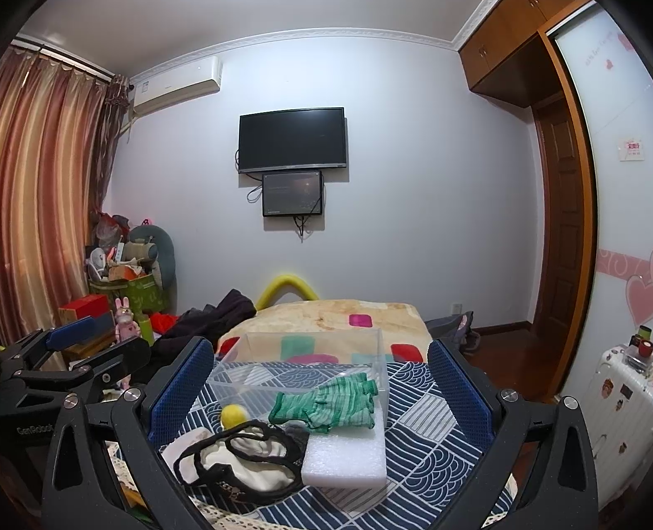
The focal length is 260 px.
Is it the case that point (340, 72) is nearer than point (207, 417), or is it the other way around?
point (207, 417)

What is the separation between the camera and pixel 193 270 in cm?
176.0

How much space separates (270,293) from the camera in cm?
174.3

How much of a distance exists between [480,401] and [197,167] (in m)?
2.015

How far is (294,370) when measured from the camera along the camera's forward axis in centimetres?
44.4

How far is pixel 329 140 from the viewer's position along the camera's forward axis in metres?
1.534

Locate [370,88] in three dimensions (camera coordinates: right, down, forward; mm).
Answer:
(326, -1280, 1519)

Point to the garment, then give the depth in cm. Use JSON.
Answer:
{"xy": [239, 458], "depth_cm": 21.4}

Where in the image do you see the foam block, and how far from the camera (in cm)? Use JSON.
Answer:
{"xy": [346, 454], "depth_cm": 19.4}

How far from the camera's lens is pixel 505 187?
1607mm

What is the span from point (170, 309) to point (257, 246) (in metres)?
0.947

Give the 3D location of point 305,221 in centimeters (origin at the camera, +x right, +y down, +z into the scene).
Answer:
(-14.0, -29.2, 169.3)

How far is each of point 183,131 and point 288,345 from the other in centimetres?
194.9

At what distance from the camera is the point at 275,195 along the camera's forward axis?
1595 millimetres

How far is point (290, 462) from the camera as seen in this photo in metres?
0.213

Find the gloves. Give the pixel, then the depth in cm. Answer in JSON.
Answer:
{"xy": [326, 403], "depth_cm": 24.5}

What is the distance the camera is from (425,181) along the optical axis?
162.7cm

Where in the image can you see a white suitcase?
[617,392]

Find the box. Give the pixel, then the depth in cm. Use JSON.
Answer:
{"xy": [301, 367], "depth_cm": 45.7}

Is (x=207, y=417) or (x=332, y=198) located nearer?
(x=207, y=417)

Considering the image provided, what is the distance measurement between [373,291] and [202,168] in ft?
5.037

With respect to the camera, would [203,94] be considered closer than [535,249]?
Yes
